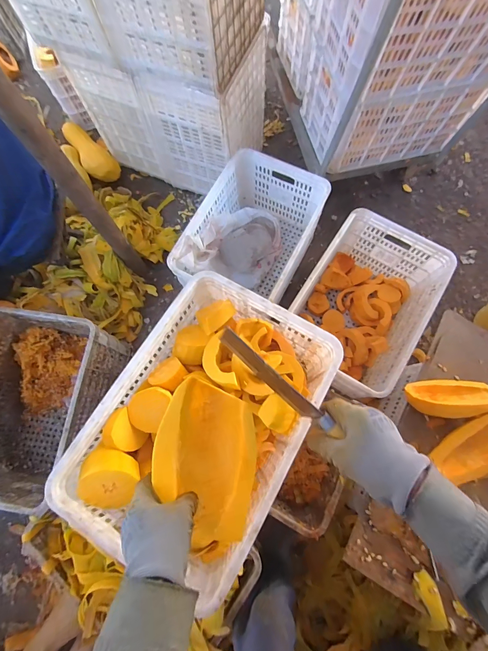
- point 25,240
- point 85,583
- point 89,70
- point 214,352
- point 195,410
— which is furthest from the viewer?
point 89,70

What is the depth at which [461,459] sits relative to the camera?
74.7cm

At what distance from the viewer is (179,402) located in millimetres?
438

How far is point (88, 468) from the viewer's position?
57.2 cm

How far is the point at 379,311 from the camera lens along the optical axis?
3.691 feet

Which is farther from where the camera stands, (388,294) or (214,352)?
(388,294)

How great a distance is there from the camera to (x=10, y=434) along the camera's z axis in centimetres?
113.8

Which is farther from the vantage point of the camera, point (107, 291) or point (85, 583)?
point (107, 291)

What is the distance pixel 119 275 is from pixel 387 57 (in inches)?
39.81

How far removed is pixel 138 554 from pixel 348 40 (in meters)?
1.158

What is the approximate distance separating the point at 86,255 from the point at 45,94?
1268 millimetres

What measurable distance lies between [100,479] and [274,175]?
108.8 cm

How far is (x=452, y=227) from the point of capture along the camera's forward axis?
1.308 m

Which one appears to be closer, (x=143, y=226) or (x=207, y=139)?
(x=207, y=139)

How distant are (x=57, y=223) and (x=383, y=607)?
155.9cm

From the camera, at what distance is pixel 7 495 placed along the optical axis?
34.43 inches

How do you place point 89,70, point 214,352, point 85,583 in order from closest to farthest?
point 214,352 < point 85,583 < point 89,70

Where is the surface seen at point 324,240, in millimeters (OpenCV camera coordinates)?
(352, -375, 1350)

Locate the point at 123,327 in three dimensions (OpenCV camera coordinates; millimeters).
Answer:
(-479, 8, 1223)

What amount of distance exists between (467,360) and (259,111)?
1.145m

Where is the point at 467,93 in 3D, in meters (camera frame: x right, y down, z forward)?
(0.699, -0.725, 0.961)

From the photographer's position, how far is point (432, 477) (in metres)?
0.318

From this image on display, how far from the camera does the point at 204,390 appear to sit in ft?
1.608
